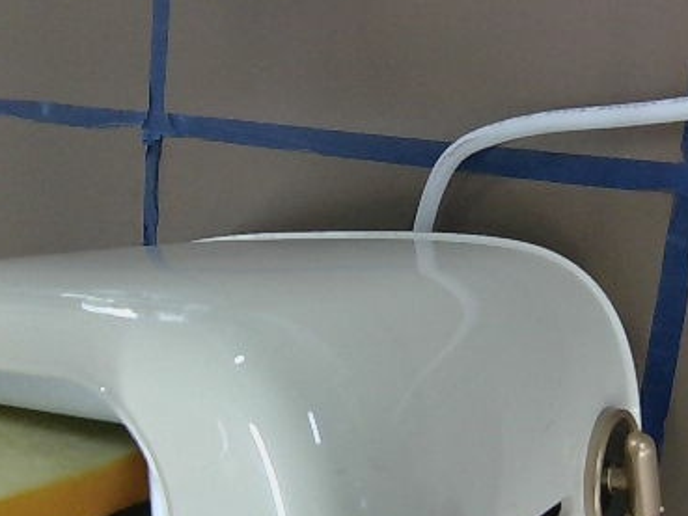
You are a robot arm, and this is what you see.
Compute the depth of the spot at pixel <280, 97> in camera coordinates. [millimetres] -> 362
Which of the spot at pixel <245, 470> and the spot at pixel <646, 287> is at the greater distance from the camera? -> spot at pixel <646, 287>
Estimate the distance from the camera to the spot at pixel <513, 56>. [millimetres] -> 300
